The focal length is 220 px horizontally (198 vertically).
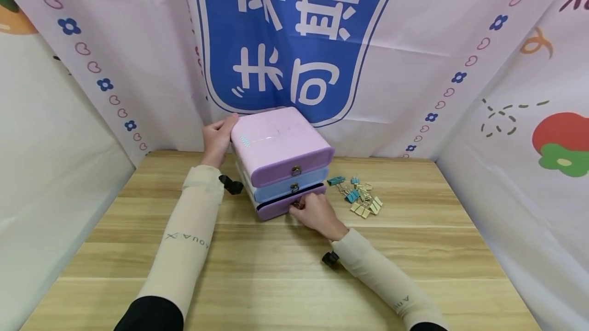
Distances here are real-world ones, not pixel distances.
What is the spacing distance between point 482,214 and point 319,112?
55.3 cm

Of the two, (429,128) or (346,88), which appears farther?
(429,128)

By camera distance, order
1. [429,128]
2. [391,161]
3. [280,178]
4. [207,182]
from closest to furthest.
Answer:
[207,182] → [280,178] → [429,128] → [391,161]

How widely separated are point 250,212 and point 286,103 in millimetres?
350

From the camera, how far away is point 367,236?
575 mm

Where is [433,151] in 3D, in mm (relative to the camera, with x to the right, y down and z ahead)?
(474, -58, 793)

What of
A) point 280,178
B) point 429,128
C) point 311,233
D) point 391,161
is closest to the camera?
point 280,178

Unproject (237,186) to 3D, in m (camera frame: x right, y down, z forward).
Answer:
(-0.141, 0.050, 0.491)

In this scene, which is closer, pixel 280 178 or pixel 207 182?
pixel 207 182

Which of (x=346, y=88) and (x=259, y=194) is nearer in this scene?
(x=259, y=194)

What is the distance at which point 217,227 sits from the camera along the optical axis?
22.49 inches

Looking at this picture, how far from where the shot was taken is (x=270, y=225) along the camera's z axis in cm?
58.7

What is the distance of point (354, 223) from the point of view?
0.601m

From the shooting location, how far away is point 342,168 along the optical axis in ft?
2.464

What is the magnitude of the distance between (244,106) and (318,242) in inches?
17.58

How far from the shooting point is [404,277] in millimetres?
416

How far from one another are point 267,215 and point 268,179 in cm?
15.7

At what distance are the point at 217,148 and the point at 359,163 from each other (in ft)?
1.611

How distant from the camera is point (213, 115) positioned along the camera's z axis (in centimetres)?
63.7

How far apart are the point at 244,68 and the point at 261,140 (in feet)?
0.678

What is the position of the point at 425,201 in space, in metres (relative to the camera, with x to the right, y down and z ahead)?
(0.378, 0.121, 0.676)

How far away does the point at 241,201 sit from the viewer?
0.626 metres

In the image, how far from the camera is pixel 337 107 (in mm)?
627
